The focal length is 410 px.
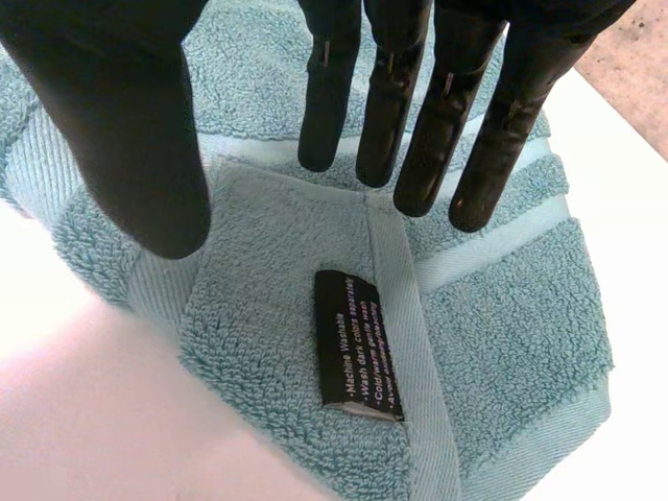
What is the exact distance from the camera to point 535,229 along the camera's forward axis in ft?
0.734

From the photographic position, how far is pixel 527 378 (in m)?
0.180

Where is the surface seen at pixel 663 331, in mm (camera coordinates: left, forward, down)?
(-218, 266, 55)

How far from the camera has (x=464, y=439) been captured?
157 mm

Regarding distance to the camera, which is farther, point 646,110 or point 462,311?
point 646,110

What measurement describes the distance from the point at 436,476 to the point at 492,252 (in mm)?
110

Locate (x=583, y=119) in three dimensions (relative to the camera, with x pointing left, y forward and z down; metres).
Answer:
(-0.288, 0.463, -0.145)

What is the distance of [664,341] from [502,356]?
15.8 centimetres

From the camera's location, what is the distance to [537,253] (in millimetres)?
214

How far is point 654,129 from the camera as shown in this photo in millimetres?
514

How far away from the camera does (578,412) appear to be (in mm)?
182

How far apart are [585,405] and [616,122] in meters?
0.465

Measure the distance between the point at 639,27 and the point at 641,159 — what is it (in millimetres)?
163

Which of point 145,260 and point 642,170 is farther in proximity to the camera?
point 642,170

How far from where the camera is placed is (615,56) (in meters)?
0.518

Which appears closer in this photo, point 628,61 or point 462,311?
point 462,311

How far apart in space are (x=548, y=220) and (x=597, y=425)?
4.16 inches

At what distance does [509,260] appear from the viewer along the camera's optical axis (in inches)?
8.18

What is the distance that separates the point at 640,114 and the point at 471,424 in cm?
54.9

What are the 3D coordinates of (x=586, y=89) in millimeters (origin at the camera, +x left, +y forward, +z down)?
(-333, 529, -205)

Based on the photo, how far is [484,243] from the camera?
0.686 feet
